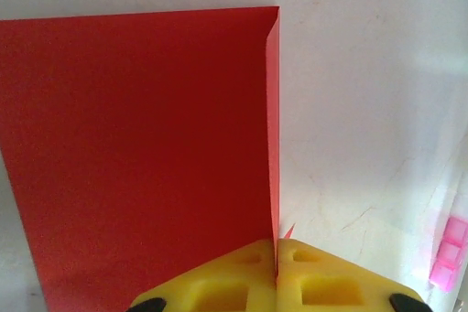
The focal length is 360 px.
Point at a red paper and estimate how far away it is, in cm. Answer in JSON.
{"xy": [136, 122], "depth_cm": 10.7}
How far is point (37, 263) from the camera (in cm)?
9.8
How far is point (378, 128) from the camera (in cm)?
23.3
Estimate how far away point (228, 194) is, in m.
0.138
